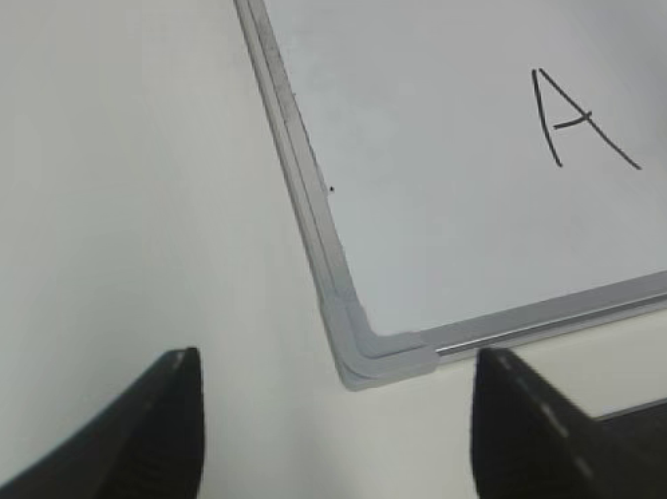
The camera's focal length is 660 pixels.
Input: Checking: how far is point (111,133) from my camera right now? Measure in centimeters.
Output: Approximately 41.3 centimeters.
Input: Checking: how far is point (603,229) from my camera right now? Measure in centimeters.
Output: Approximately 37.8 centimeters.
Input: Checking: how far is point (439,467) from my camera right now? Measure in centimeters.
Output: Approximately 32.2 centimeters.
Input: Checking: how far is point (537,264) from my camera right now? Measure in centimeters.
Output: Approximately 36.7 centimeters.
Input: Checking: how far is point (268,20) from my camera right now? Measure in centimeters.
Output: Approximately 45.3 centimeters.
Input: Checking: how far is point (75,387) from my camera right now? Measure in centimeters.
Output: Approximately 33.8 centimeters.
